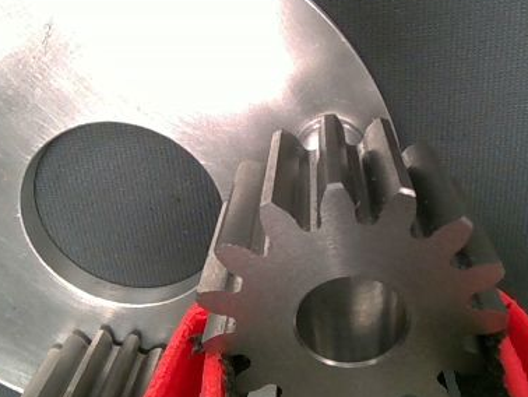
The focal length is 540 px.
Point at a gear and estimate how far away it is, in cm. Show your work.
Location: (326, 304)
Edges: (231, 197), (475, 367)
Size in the image = √((475 - 231)² + (367 - 197)²) = 297 px
True size ≈ 4.2 cm
Depth = focal length × true size / size in the image = 540 × 4.2 / 297 = 7.6 cm
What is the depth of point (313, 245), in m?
0.068
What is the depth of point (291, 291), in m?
0.071
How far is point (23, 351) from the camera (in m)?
0.146
